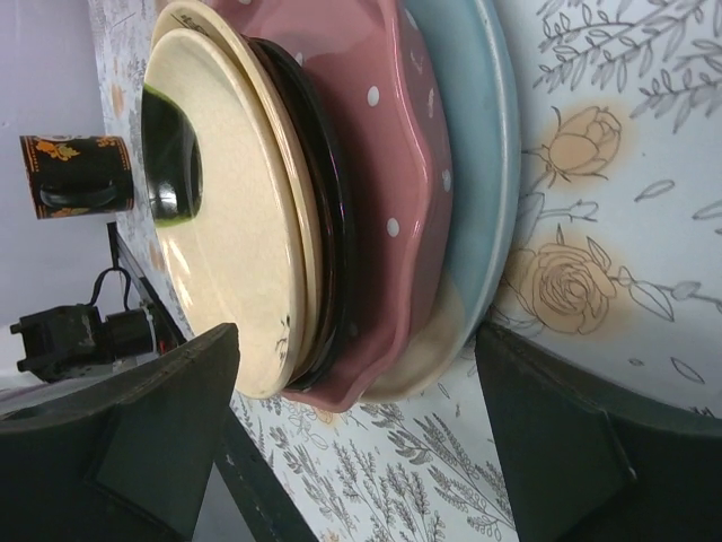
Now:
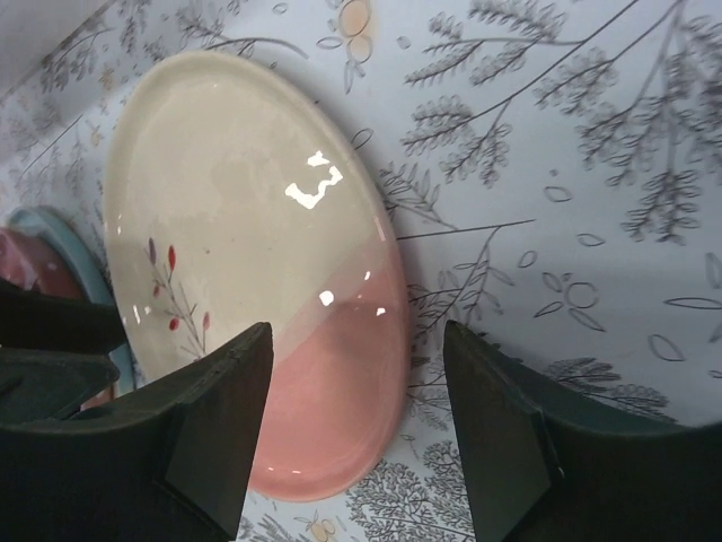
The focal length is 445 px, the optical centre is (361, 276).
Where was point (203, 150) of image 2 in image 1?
out of view
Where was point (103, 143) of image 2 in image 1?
out of view
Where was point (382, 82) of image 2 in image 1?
out of view
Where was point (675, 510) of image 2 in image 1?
on the gripper
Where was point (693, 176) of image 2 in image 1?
out of view
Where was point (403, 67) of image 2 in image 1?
out of view
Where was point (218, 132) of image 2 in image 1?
out of view
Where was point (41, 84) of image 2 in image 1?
out of view
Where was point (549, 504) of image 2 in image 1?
on the gripper
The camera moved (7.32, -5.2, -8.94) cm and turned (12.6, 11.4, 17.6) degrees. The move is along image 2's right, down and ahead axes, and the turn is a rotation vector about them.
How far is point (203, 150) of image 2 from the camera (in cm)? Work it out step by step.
Same point in image 1: out of view, so can't triangulate
Depth by eye ≈ 20.1 cm
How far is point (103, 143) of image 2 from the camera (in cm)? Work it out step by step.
Same point in image 1: out of view, so can't triangulate
Depth by eye ≈ 26.6 cm
